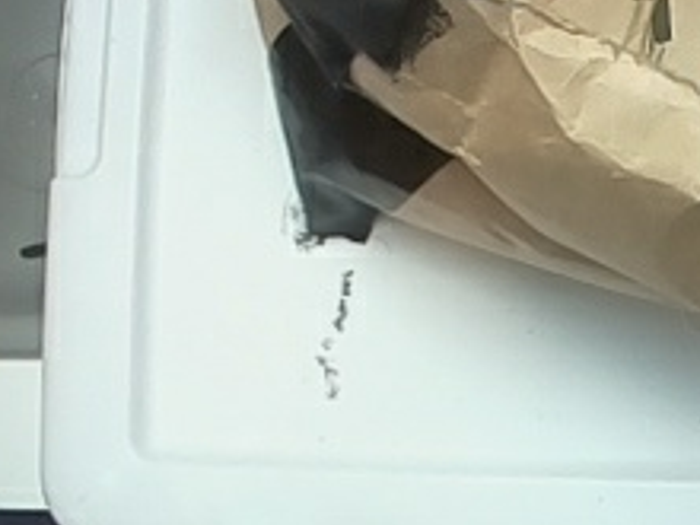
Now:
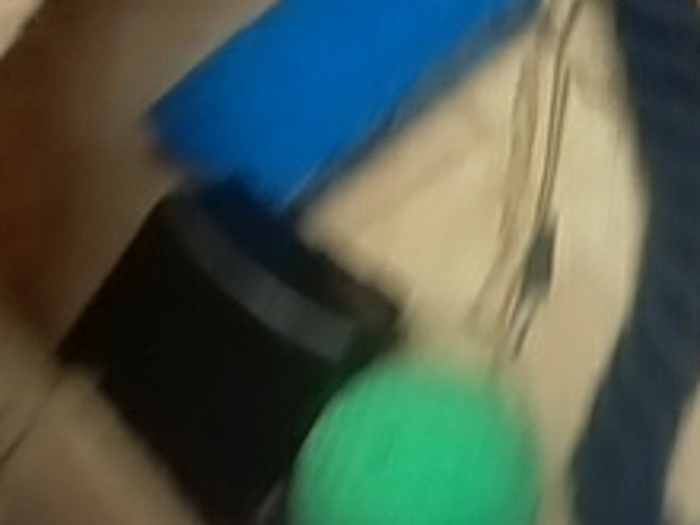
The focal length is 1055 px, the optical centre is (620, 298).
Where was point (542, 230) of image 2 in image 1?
out of view
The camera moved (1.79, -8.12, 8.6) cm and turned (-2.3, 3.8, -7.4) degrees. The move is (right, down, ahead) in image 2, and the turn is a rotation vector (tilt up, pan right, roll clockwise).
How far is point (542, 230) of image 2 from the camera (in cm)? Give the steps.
Same point in image 1: out of view, so can't triangulate
Depth ≈ 20.0 cm
